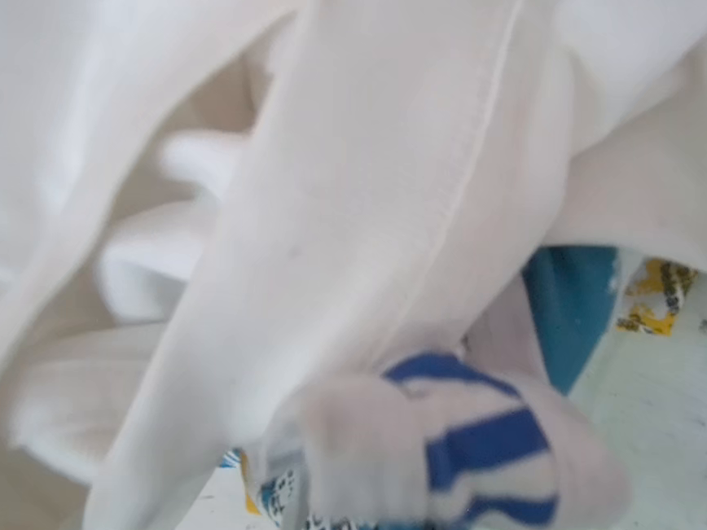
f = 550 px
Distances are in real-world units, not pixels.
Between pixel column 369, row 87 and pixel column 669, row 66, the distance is 0.042 m.
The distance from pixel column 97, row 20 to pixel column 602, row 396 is 0.148 m.
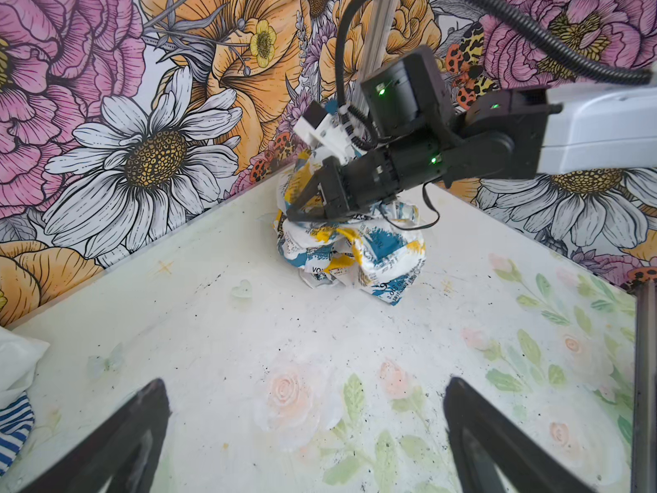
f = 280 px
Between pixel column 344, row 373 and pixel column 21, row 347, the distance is 0.400 m.
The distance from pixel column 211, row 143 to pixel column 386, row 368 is 0.451 m.
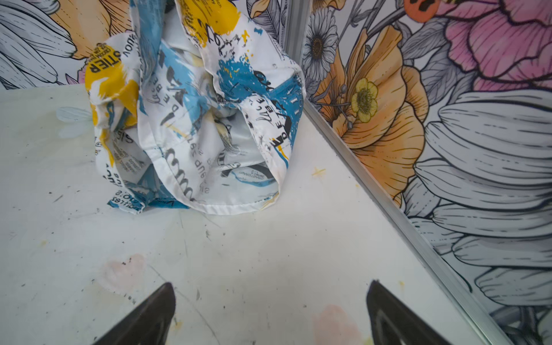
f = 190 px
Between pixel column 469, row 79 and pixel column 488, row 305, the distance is 0.240 m.
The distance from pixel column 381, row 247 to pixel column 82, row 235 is 0.314 m.
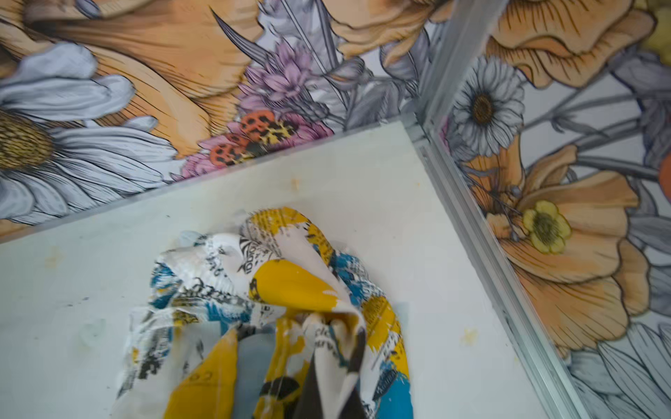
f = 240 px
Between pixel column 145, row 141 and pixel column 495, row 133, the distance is 0.479 m.
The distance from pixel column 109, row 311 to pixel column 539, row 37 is 0.597 m.
